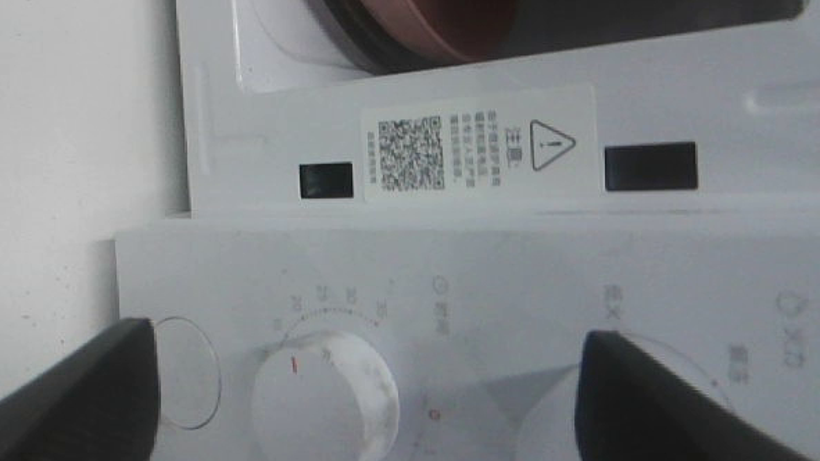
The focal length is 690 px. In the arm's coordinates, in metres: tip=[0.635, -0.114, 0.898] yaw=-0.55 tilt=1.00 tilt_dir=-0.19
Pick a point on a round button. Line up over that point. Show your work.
Round button: pixel (188, 374)
Where the gripper would land: left of the picture
Offset right in the picture ≈ 0.053 m
Offset up in the picture ≈ -0.033 m
Picture right, in the arm's axes = (cos(yaw), sin(yaw)) = (cos(-0.55), sin(-0.55)) = (0.853, -0.523)
Picture up, in the arm's axes = (-sin(yaw), cos(yaw)) = (0.523, 0.853)
Move = offset right × picture right + offset up × picture up = 0.053 × (0.853, -0.523) + (-0.033) × (0.523, 0.853) = (0.028, -0.056) m
Goal = tip + move = (0.635, -0.114) + (0.028, -0.056) = (0.663, -0.170) m
Distance to move = √(0.028² + (-0.056)²) = 0.063 m
Lined up already (within 0.02 m)? 0.063 ≥ 0.02, so no
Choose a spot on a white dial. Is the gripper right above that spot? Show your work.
White dial: pixel (328, 414)
Where the gripper would land: left of the picture
Offset right in the picture ≈ 0.038 m
Offset up in the picture ≈ -0.027 m
Picture right, in the arm's axes = (cos(yaw), sin(yaw)) = (cos(-0.55), sin(-0.55)) = (0.853, -0.523)
Picture up, in the arm's axes = (-sin(yaw), cos(yaw)) = (0.523, 0.853)
Move = offset right × picture right + offset up × picture up = 0.038 × (0.853, -0.523) + (-0.027) × (0.523, 0.853) = (0.018, -0.043) m
Goal = tip + move = (0.635, -0.114) + (0.018, -0.043) = (0.653, -0.157) m
Distance to move = √(0.018² + (-0.043)²) = 0.047 m
Lined up (within 0.02 m)? 0.047 ≥ 0.02, so no
